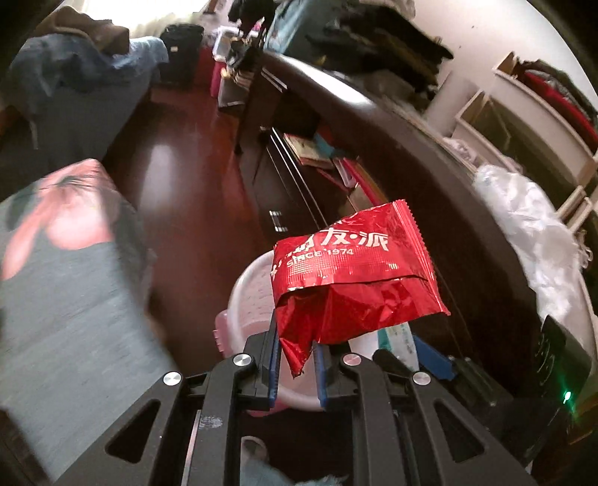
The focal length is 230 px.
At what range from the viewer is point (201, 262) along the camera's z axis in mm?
787

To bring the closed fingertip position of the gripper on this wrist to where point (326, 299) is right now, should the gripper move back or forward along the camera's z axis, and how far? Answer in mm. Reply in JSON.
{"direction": "back", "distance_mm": 43}

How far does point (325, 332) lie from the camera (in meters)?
0.09

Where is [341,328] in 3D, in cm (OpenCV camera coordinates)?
(1.9, 2.9, 8.8)

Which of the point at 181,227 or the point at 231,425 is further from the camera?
the point at 181,227

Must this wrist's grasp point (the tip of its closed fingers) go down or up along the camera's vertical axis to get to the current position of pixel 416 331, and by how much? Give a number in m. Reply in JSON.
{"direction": "down", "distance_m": 0.076}

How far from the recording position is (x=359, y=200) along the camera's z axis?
1.869 ft

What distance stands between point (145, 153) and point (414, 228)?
4.505ft

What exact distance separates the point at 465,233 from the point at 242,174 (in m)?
1.07

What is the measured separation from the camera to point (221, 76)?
5.027 ft

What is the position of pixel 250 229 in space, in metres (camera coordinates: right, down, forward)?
(-0.189, -0.115, 0.952)

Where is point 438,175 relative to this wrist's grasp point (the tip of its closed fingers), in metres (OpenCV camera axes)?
(0.183, -0.139, 0.107)

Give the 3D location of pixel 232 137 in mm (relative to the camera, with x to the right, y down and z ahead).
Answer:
(-418, -795, 1340)

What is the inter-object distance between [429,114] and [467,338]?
1.692 ft

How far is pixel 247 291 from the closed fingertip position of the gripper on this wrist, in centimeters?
16.0

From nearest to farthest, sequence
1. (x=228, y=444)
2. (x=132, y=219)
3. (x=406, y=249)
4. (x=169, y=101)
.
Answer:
(x=228, y=444)
(x=406, y=249)
(x=132, y=219)
(x=169, y=101)

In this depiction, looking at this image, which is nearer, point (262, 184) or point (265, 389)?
point (265, 389)

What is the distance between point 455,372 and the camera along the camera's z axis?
13.9 centimetres

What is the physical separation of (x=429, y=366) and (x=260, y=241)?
83.1 cm

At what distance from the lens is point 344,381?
7.1cm

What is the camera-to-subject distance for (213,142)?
48.65 inches

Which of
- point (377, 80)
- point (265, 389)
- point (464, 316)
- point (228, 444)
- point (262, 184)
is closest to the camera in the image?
point (228, 444)

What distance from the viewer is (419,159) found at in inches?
10.15

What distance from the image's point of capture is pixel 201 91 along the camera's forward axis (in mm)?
1762

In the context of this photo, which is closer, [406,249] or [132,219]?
[406,249]

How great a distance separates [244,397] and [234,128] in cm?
172.6

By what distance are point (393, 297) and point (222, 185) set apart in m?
1.10
